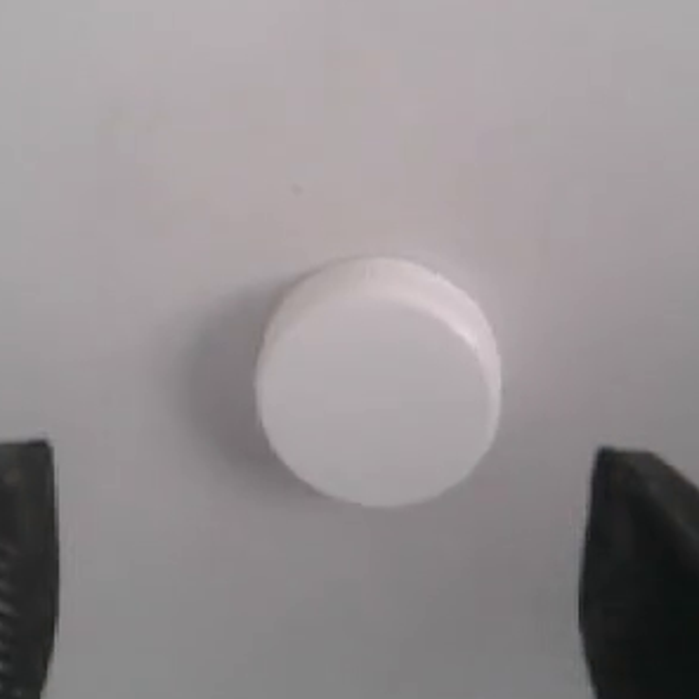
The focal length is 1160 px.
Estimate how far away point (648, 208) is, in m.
0.177
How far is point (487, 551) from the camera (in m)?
0.203
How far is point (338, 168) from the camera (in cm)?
18.1
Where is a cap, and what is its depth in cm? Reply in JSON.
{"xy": [381, 381], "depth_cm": 18.1}
